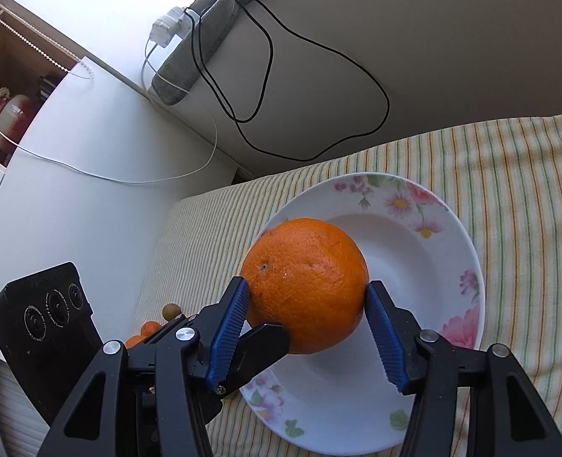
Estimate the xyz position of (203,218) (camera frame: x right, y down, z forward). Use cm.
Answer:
(-11.8, -1.4, 38.1)

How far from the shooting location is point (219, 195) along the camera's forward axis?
1.204ft

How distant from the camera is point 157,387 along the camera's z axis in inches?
2.00

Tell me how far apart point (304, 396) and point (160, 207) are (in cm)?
49.4

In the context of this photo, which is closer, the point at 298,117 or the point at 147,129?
the point at 298,117

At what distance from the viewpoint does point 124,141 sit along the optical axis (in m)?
0.46

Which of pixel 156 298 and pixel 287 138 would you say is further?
pixel 287 138

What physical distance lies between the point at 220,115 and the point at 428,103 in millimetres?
387

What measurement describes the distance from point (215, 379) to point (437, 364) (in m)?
0.06

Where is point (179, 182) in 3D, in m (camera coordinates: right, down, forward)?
(-0.232, -0.102, 0.553)

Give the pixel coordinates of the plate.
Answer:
[429,248]

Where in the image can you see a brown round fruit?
(171, 312)

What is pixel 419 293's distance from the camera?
125mm

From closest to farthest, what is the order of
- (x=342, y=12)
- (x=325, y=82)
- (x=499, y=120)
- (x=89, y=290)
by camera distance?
(x=499, y=120), (x=342, y=12), (x=325, y=82), (x=89, y=290)

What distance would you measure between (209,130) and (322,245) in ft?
1.71

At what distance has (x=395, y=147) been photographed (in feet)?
0.62

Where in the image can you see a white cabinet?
(71, 206)

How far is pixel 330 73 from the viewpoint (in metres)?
0.33

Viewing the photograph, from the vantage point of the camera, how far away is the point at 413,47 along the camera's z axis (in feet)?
0.80

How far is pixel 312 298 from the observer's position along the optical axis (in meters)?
0.10
